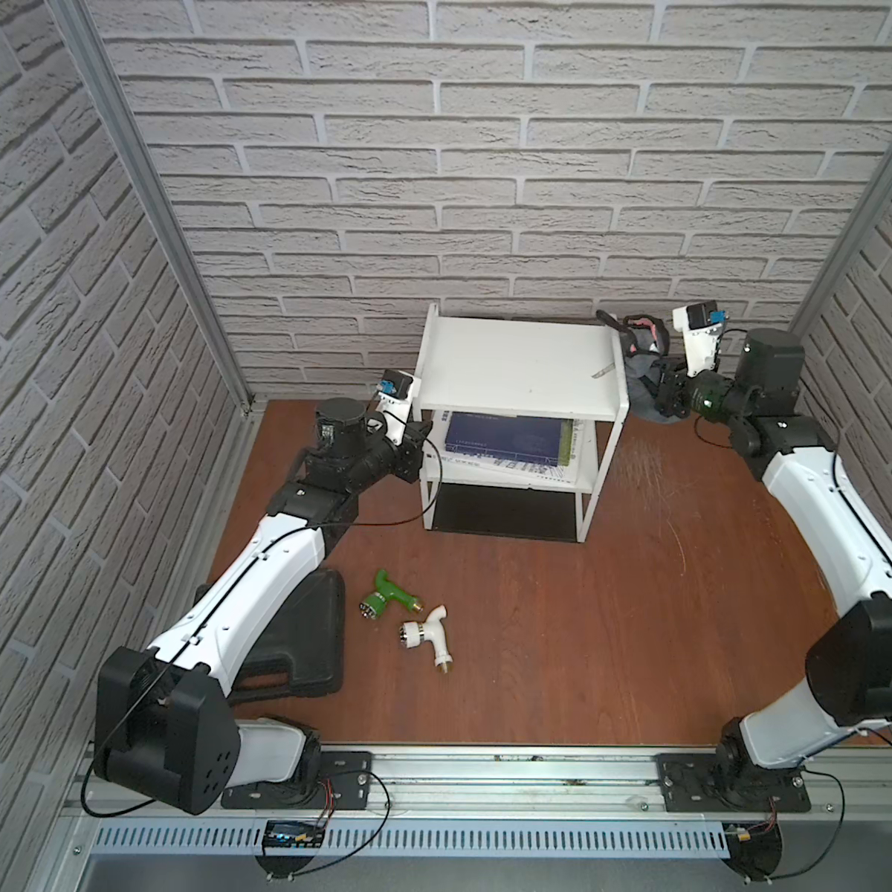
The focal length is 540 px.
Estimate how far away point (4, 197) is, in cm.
61.7
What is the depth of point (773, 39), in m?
0.739
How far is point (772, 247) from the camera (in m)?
0.980
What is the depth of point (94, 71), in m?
0.746
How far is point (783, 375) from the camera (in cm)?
60.5
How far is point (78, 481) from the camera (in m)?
0.743
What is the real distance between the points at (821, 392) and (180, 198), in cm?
122.2
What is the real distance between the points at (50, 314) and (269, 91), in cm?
44.0
